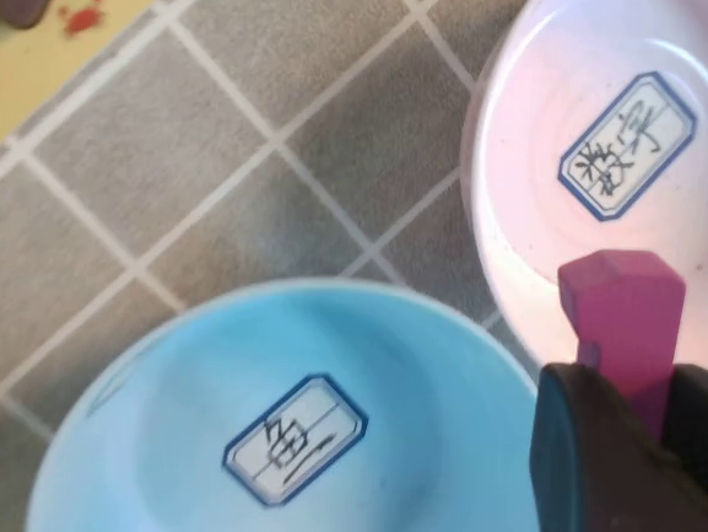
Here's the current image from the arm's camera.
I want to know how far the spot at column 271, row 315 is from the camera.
0.189 m
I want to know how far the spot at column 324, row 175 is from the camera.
0.186 m
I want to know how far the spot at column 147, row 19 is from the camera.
0.172 m
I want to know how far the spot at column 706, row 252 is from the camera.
0.204 m
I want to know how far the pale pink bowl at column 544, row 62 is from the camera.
0.187 m
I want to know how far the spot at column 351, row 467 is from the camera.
0.207 m
